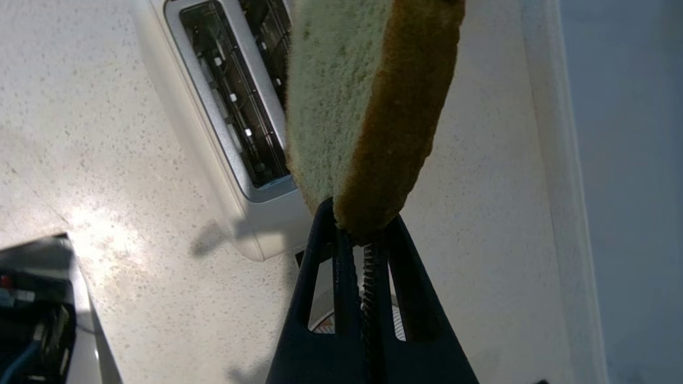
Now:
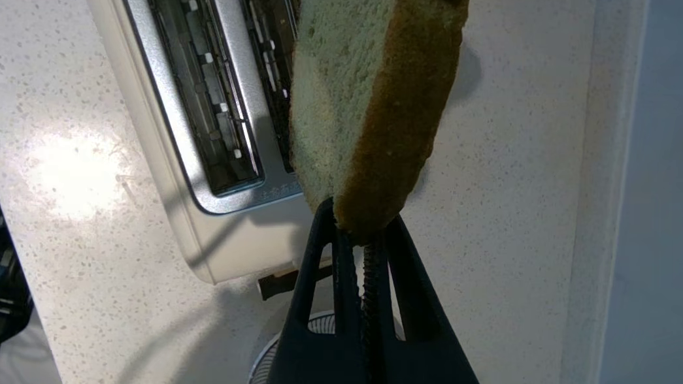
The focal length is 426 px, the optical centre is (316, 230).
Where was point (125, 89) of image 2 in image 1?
[187, 119]
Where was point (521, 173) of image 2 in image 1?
[491, 165]
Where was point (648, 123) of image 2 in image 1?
[584, 107]
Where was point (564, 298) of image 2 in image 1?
[554, 270]
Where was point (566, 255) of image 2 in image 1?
[547, 230]
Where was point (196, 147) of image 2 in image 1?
[239, 153]
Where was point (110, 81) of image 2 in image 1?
[150, 133]
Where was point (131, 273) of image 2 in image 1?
[180, 291]
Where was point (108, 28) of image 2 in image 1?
[173, 78]
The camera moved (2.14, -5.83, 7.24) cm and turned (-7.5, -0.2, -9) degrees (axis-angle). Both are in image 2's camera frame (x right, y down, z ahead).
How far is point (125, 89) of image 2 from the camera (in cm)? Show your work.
In image 1: (187, 119)
Lens distortion: small
With the camera's turn undone = (187, 119) rotated by (7.5, 0.2, 9) degrees = (207, 37)
Disparity in x = 207 - 125 = 82 px
Pixels from centre = 207 - 316 = -109 px
Depth = (focal length · move right - pixels from centre · move ahead) / disparity = (426 · 2.14 - (-109) · 7.24) / 82 = (911.64 - (-789.16)) / 82 = 1700.8 / 82 = 20.7 cm
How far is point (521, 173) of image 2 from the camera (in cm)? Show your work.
In image 1: (491, 165)
Lens distortion: small
With the camera's turn undone = (491, 165) rotated by (7.5, 0.2, 9) degrees = (510, 136)
Disparity in y = 136 - 173 = -37 px
Pixels from centre = 136 - 230 = -94 px
Depth = (focal length · move down - pixels from centre · move ahead) / disparity = (426 · (-5.83) - (-94) · 7.24) / (-37) = (-2483.58 - (-680.56)) / (-37) = -1803.02 / (-37) = 48.7 cm
